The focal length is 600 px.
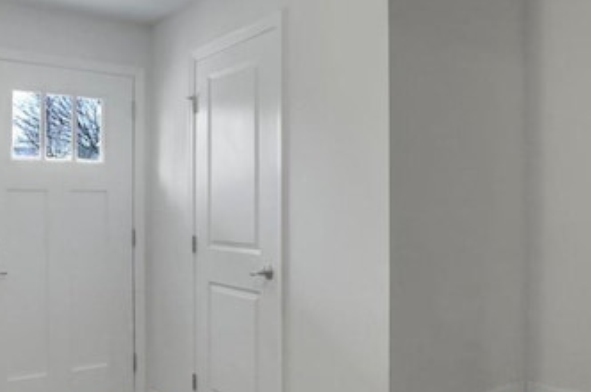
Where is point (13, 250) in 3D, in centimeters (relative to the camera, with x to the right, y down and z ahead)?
(-163, 32, 343)

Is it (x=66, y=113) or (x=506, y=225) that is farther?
(x=66, y=113)

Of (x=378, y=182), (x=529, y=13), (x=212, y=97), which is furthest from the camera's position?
(x=212, y=97)

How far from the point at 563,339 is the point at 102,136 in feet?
9.28

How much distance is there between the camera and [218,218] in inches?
123

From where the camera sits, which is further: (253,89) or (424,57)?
(253,89)

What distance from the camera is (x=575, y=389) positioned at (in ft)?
7.96

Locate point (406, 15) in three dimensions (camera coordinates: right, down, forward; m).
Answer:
(0.41, -0.66, 2.23)

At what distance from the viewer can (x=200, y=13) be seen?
11.0 feet

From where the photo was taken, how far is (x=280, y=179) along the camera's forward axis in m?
2.68

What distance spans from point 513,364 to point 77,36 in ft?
10.0

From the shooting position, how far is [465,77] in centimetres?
240

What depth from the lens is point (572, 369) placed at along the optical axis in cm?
244

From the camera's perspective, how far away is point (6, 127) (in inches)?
136

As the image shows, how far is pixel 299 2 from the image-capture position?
2617mm

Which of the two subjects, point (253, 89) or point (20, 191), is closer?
point (253, 89)

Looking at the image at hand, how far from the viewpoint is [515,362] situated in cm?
256

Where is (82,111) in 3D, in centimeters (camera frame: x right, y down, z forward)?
(-131, -52, 370)

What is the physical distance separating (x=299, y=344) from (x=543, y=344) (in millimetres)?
1044

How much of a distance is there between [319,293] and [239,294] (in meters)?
0.62

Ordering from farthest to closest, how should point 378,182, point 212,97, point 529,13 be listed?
point 212,97 > point 529,13 > point 378,182

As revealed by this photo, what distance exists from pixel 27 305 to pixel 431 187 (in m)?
2.49

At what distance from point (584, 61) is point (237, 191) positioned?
1645 mm
